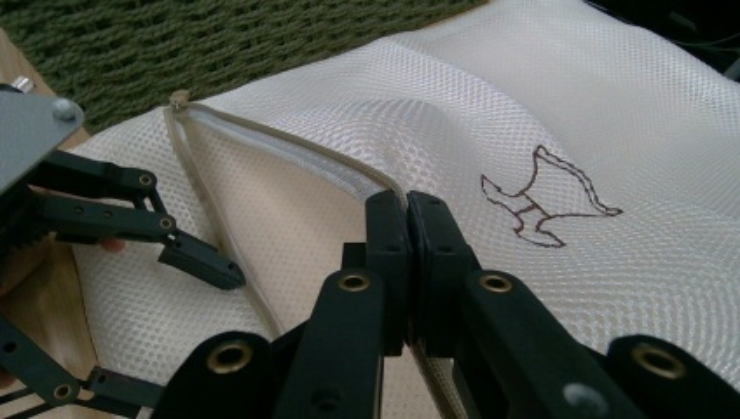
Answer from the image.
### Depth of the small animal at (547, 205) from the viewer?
The small animal at (547, 205) sits about 241 mm away.

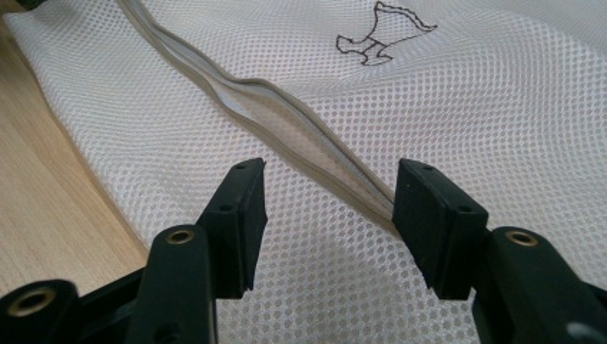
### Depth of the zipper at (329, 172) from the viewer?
The zipper at (329, 172) sits about 150 mm away.

